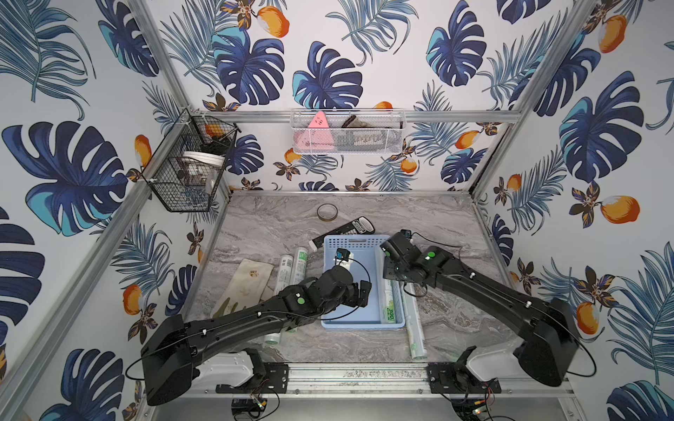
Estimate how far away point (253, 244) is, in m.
1.06
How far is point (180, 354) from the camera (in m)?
0.41
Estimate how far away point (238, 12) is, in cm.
73.3
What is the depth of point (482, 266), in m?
1.00
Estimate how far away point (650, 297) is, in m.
0.56
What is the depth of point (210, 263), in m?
1.01
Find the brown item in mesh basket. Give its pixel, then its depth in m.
(352, 121), 0.919 m
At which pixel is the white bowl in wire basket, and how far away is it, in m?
(191, 160), 0.794 m
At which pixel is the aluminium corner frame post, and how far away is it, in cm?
(580, 15), 71.2 cm
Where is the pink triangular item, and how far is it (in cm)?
(318, 137), 88.6 cm
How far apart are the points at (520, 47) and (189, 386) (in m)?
1.21
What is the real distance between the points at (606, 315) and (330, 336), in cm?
72.9
